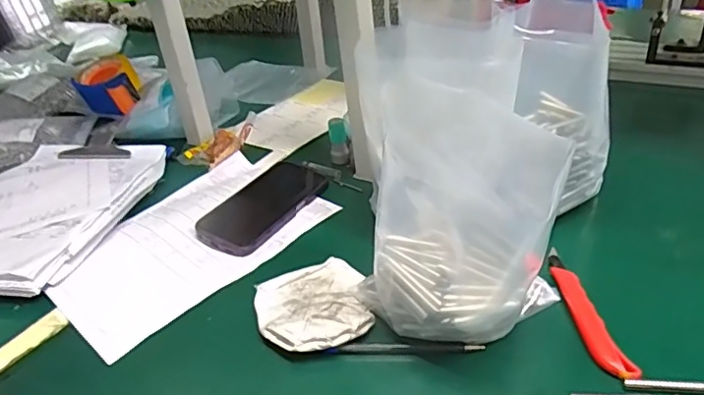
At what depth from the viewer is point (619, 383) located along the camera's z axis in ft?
1.350

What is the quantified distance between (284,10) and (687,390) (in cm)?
122.1

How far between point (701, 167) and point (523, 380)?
1.331 ft

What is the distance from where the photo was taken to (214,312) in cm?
53.4

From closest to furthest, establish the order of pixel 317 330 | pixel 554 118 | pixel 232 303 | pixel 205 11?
pixel 317 330 → pixel 232 303 → pixel 554 118 → pixel 205 11

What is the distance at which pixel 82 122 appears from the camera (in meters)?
1.033

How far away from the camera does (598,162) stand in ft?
1.866

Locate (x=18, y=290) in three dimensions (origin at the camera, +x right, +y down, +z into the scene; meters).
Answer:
(-0.345, 0.096, 0.574)

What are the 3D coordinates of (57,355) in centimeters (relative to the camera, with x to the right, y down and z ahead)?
(-27.0, 14.5, 50.8)

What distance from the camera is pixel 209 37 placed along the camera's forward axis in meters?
1.618

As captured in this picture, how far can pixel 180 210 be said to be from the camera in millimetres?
694

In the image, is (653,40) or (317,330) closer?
(317,330)

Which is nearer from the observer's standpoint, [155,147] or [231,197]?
[231,197]

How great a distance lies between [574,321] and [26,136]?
2.926ft

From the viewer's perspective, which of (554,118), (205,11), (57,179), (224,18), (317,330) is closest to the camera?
(317,330)

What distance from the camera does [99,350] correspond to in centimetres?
50.3

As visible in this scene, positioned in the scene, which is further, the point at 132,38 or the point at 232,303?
the point at 132,38

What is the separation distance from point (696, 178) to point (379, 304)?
413 mm

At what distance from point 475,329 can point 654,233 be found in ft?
0.870

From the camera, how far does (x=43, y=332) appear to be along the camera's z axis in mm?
540

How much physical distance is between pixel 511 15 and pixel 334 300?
13.20 inches

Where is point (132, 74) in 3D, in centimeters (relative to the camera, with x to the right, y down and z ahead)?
(-41.7, -23.4, 105.3)

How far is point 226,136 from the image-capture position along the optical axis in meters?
0.818
